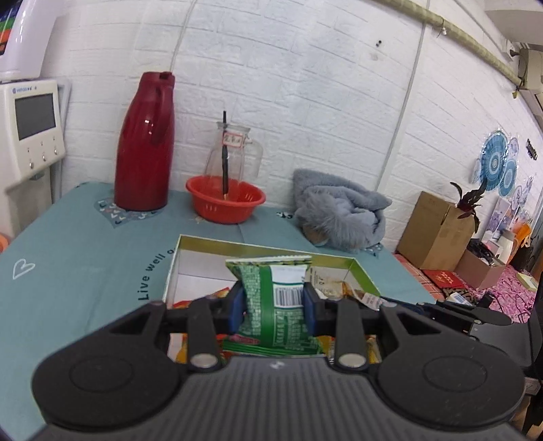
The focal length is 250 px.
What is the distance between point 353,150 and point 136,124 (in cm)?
57.3

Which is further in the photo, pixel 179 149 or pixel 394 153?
pixel 394 153

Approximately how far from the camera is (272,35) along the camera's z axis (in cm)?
49.9

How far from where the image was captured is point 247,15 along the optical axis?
46.0 centimetres

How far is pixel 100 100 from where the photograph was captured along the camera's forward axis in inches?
18.24

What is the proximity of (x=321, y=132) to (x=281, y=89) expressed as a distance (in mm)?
160

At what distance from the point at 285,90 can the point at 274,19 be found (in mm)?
203

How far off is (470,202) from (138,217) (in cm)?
99.5

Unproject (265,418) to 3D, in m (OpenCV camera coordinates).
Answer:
(-0.003, 0.040, 0.041)

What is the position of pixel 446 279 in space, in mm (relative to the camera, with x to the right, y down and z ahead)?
(603, 195, 757)

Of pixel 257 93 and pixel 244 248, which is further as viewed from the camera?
pixel 257 93

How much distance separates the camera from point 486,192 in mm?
931

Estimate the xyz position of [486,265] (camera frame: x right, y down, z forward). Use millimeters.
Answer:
(814, 158, 737)

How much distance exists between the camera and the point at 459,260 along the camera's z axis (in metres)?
0.831

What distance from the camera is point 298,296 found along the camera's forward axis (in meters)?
0.123

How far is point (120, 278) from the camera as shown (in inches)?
11.86

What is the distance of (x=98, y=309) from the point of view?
0.788 ft

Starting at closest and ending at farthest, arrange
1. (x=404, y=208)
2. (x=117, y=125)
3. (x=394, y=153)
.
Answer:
(x=117, y=125)
(x=394, y=153)
(x=404, y=208)

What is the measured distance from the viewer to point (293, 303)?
0.121 meters

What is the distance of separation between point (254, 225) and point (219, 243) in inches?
9.62

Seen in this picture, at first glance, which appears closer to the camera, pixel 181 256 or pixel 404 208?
pixel 181 256

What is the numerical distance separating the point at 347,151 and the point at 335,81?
0.674ft

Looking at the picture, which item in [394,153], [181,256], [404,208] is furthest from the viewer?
[404,208]
